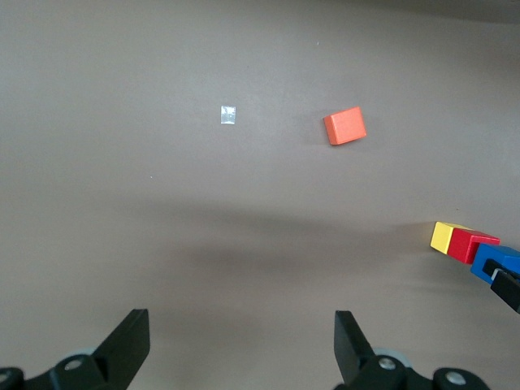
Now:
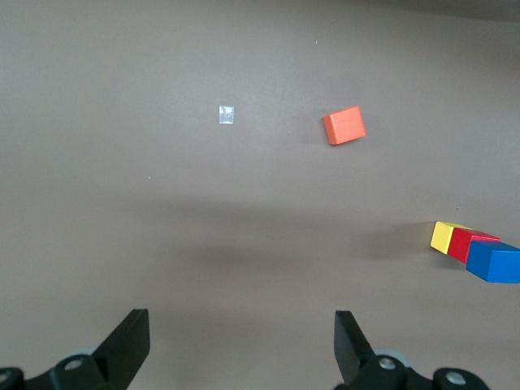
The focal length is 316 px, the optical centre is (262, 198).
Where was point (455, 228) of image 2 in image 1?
[455, 229]
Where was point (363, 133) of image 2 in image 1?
[364, 134]
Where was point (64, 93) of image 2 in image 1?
[67, 92]
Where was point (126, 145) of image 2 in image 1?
[128, 145]
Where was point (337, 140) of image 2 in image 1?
[338, 141]
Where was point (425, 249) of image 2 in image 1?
[425, 249]
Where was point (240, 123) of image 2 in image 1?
[242, 123]
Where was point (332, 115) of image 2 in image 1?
[333, 116]
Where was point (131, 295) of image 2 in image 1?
[132, 294]
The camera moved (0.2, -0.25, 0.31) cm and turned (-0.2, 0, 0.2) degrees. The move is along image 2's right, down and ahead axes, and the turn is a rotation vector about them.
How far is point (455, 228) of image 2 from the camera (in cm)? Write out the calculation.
In image 1: (455, 229)
Lens distortion: small
Corrected for the turn = (455, 229) rotated by (0.2, 0, -0.2) degrees = (455, 227)
Disparity in y = 227 − 228 = -1 px, too small to triangulate
Depth ≈ 52.8 cm
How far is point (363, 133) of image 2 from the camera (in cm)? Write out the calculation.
In image 1: (364, 134)
Lens distortion: small
Corrected for the turn = (364, 134) rotated by (0.2, 0, -0.2) degrees = (364, 132)
Disparity in x = 364 − 363 = 1 px, too small to triangulate
Depth ≈ 50.7 cm
